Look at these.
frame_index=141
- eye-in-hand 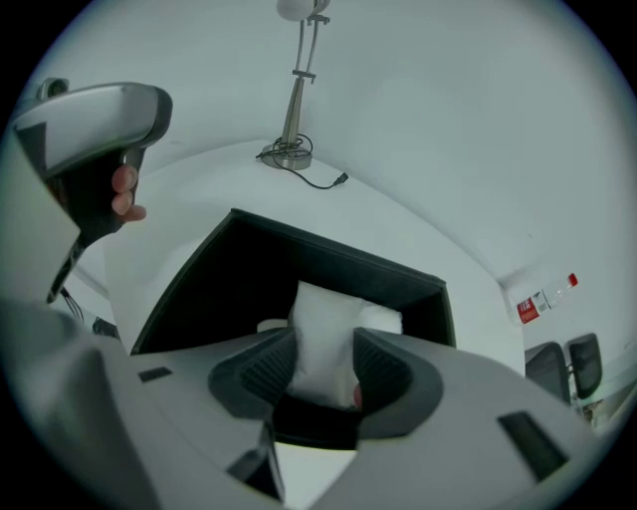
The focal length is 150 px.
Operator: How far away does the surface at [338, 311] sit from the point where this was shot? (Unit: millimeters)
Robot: 120mm
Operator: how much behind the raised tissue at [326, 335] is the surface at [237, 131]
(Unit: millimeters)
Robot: 326mm
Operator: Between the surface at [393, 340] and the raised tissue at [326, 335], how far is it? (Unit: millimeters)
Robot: 52mm
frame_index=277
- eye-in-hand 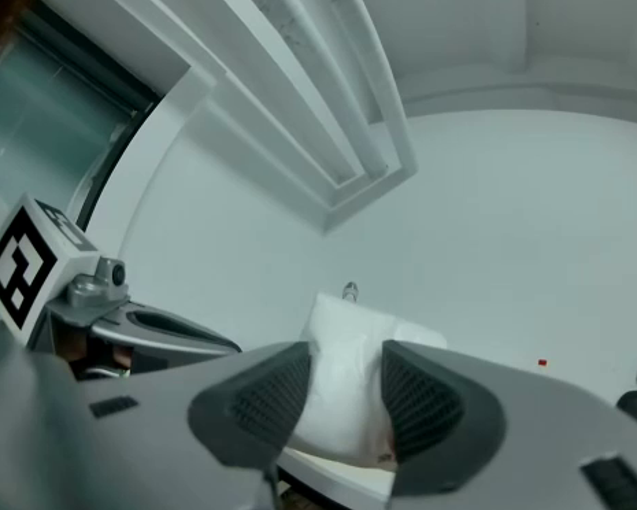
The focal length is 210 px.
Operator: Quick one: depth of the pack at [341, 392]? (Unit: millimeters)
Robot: 108mm
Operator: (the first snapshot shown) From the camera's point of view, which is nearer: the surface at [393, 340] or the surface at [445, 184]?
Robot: the surface at [393, 340]
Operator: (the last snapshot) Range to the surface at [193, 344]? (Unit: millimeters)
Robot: 128mm
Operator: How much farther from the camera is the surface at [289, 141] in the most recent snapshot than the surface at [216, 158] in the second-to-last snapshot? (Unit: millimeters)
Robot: 639mm
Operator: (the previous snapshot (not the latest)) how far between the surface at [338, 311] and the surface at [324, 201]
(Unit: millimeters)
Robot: 256mm
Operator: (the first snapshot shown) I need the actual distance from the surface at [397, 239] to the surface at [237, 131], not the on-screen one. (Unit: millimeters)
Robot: 663mm
